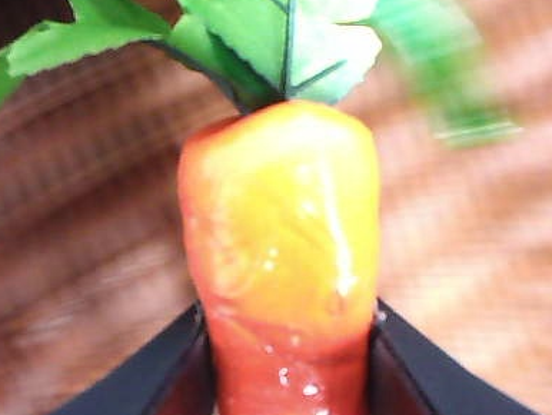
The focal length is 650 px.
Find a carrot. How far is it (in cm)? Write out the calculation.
Location: (276, 183)
Opposite edges: (206, 314), (372, 314)
Size in pixels = 372 - 206 = 166 px
True size ~ 2.7 cm
Distance from the camera = focal length * true size / size in pixels = 650 * 2.7 / 166 = 10.6 cm
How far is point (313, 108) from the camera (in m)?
0.103
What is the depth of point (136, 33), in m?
0.123
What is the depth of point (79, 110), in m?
0.166
